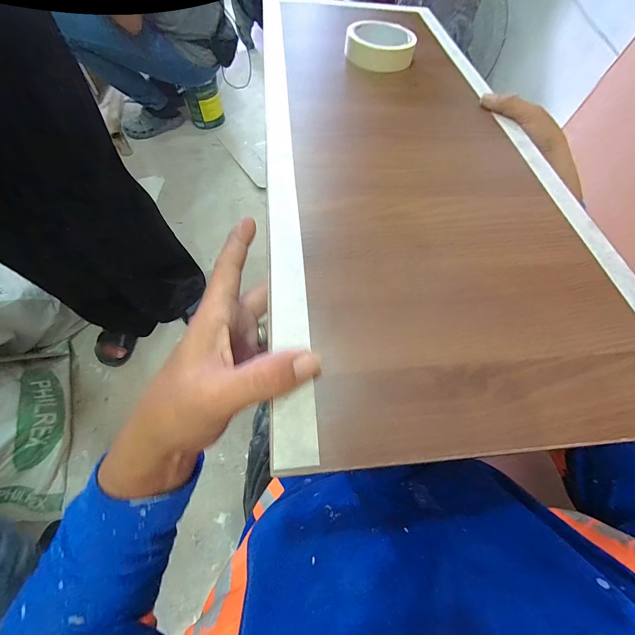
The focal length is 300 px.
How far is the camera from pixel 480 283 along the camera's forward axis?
232mm

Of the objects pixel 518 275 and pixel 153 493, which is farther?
pixel 518 275

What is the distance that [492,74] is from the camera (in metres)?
1.06

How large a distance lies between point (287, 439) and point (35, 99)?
0.86m

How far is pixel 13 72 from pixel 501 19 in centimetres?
138.0

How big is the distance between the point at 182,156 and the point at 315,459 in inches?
70.50

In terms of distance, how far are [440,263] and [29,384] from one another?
103.7 cm

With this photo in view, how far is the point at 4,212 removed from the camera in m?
0.59

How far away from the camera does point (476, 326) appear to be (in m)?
0.21

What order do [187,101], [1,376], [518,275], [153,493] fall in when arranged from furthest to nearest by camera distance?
[187,101]
[1,376]
[518,275]
[153,493]

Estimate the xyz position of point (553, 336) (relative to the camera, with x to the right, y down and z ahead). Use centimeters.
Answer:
(16.5, 1.3, 21.0)

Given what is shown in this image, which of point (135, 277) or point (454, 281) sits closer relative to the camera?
point (454, 281)

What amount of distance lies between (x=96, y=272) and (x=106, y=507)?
2.532 ft

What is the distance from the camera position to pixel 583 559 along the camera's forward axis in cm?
17.9

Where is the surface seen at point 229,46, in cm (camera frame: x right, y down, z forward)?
(-38.3, -117.6, 130.6)

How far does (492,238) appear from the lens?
0.847 ft

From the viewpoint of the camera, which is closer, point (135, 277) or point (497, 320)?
point (497, 320)

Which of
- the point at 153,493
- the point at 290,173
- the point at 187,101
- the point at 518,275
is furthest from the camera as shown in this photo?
the point at 187,101

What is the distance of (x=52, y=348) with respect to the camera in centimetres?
95.9

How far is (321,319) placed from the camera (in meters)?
0.20

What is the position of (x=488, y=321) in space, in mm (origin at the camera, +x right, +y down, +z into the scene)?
(122, 3, 215)

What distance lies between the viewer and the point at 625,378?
0.20 metres

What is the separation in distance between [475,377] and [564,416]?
2.17 inches
